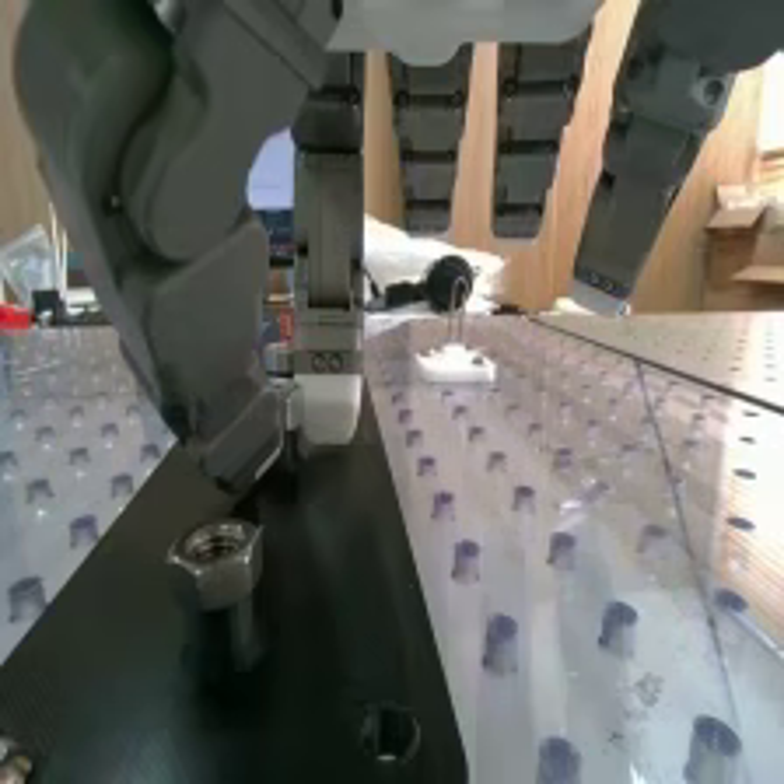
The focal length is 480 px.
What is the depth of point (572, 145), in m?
2.791
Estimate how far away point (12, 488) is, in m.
0.149
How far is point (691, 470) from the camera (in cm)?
15.8
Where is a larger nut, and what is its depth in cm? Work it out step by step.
Position in the image: (215, 568)
Edges: (169, 565), (260, 565)
Apparent size = 260 − 169 = 91 px
Physical size ≈ 1.3 cm
Depth = focal length × physical size / apparent size = 480 × 1.3 / 91 = 6.9 cm
